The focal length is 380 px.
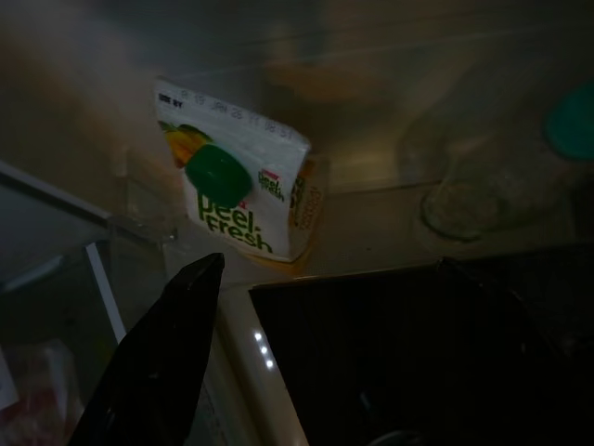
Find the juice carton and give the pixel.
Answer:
(243,198)

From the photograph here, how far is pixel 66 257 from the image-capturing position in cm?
33.1

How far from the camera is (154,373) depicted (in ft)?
0.225

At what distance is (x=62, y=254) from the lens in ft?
1.077

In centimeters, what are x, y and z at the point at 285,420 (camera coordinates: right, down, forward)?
(-1.8, 22.7, 43.2)

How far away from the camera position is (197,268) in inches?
3.92

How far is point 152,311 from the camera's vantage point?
0.272 ft

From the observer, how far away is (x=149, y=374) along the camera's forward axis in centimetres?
6.8

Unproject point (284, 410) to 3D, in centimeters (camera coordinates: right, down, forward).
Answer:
(-2.0, 21.7, 43.6)

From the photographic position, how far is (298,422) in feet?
1.410

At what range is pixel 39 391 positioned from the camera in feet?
0.910
